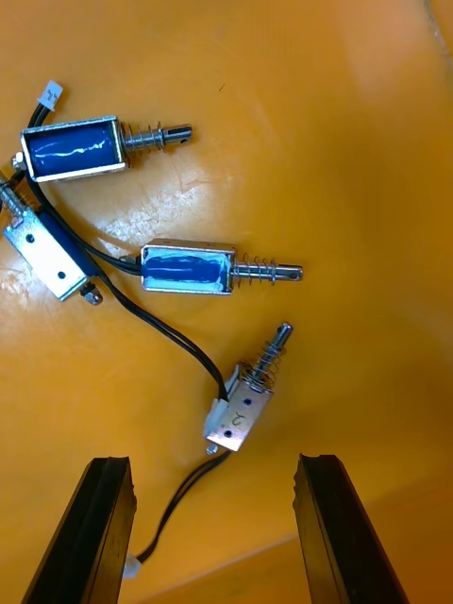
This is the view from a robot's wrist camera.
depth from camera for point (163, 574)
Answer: 17.3 cm
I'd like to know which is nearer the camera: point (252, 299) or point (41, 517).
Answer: point (252, 299)
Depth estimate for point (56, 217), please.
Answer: 12.5 cm
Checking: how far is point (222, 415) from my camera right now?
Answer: 13.5 cm
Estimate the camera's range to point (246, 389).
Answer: 13.2 cm
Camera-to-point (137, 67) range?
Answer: 12.0 cm
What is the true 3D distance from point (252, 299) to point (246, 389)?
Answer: 3.3 cm
